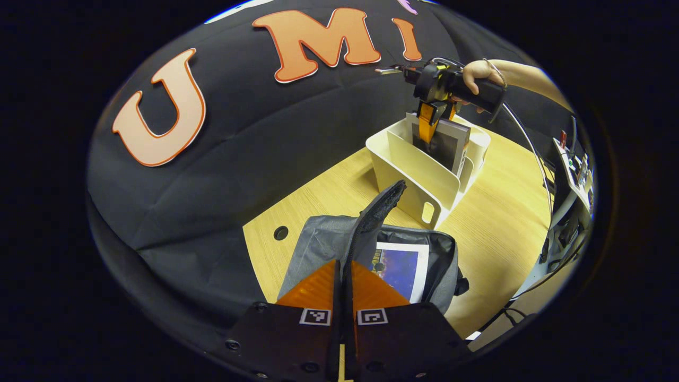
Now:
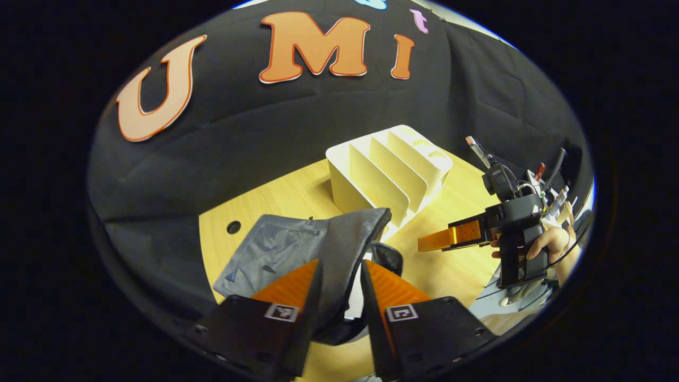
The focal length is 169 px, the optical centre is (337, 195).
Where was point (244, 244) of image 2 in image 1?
[295, 249]
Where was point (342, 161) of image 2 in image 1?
[383, 149]
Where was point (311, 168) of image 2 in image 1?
[348, 161]
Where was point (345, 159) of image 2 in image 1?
[385, 147]
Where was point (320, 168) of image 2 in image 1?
[358, 160]
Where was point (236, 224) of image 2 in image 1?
[283, 229]
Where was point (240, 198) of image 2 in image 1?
[281, 202]
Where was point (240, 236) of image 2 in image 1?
[289, 241]
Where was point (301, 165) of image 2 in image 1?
[338, 160]
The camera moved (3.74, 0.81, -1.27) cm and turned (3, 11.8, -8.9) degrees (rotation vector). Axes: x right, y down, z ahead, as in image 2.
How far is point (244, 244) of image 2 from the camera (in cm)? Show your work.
Match in image 1: (295, 249)
Lens distortion: too large to triangulate
Depth by eye ≈ 40.2 cm
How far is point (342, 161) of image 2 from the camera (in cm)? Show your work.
Match in image 1: (383, 149)
Lens distortion: too large to triangulate
Depth by eye ≈ 48.9 cm
